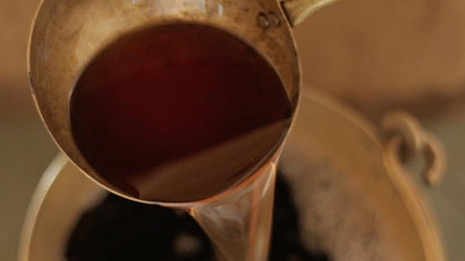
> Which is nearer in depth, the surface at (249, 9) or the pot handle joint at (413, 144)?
surface at (249, 9)
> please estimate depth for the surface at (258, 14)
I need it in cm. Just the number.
31.4
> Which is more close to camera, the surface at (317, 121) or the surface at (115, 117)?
surface at (115, 117)
